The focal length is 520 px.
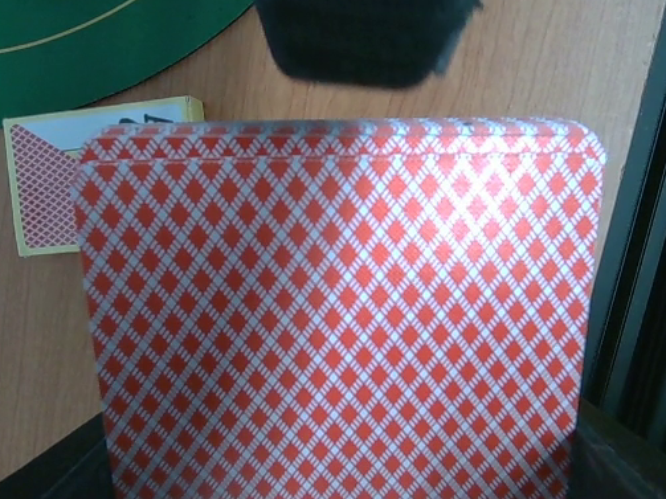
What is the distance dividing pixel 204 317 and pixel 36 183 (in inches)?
8.50

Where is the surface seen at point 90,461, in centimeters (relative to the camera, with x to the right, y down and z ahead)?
(-3.0, 2.6, 6.5)

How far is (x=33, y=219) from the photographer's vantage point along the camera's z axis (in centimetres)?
24.1

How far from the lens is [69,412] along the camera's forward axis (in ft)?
0.90

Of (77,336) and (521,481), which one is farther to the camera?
(77,336)

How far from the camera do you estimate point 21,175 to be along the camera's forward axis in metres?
0.24

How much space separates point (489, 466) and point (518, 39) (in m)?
0.21

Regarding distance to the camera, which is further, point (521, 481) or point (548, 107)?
point (548, 107)

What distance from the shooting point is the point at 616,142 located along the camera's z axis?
225mm

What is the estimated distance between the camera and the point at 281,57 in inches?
1.97

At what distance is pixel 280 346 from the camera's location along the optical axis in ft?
0.22

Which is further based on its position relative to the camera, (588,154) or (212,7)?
(212,7)

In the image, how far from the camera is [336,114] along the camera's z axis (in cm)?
23.9

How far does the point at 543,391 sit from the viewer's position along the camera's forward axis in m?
0.07

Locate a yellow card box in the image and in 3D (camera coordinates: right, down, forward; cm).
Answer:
(47, 184), at (-13.1, -3.0, 23.9)

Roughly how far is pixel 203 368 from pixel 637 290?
24.9 centimetres

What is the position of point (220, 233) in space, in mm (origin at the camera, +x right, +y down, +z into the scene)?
(-13, -2, 62)
